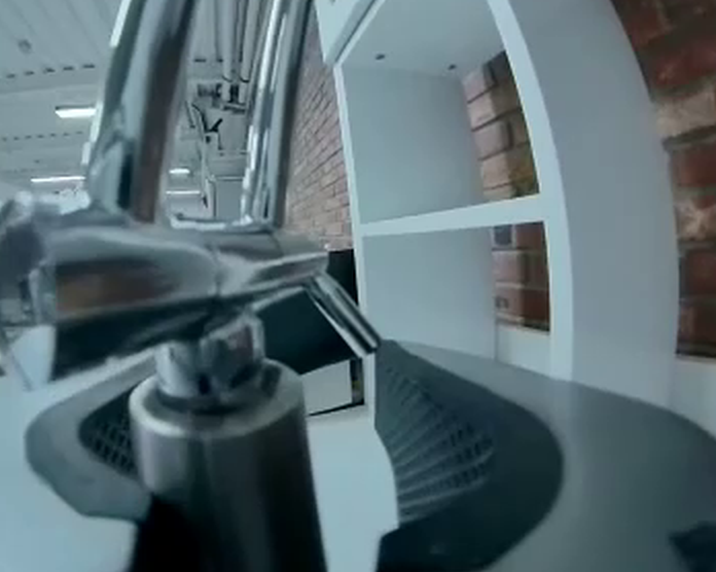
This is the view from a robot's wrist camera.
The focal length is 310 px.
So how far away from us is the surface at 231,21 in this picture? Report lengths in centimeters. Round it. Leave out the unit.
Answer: 142
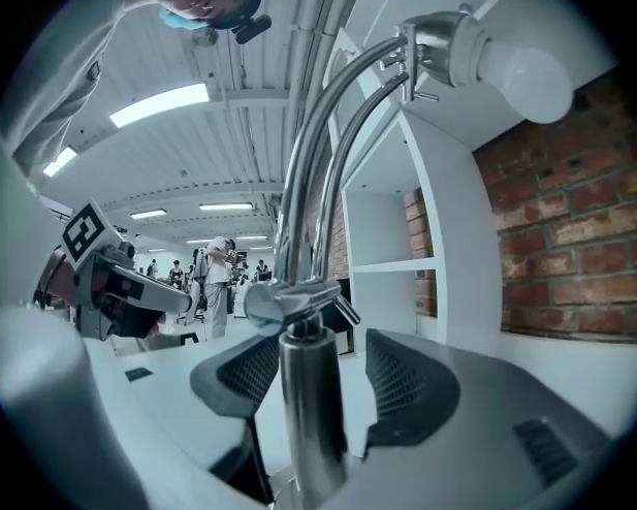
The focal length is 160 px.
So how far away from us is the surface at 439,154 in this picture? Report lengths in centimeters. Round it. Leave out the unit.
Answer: 18
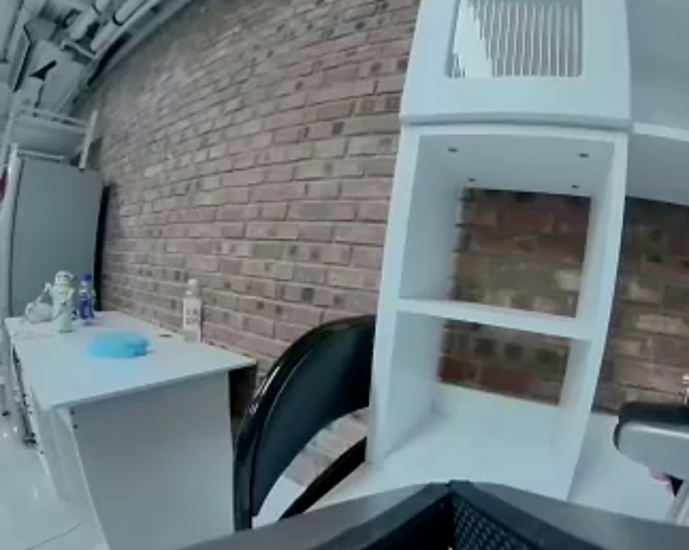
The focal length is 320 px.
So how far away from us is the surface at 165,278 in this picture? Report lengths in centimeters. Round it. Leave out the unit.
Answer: 136
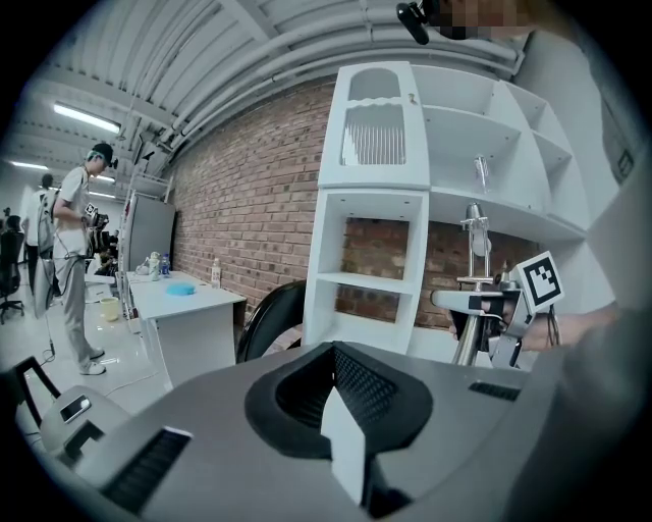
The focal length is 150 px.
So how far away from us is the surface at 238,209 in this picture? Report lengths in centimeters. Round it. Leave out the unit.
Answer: 95
